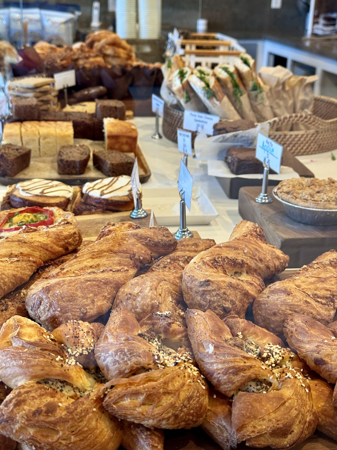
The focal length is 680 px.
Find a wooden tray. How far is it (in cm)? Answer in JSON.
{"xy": [241, 182], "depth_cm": 142.0}
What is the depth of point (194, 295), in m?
0.85
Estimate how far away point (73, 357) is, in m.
0.81
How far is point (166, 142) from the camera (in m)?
1.81
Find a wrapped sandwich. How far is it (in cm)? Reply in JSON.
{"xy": [254, 87], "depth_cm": 165.6}
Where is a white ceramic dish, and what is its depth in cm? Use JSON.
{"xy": [172, 206], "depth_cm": 128.2}
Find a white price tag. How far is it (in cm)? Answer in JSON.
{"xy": [185, 183], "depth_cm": 106.0}
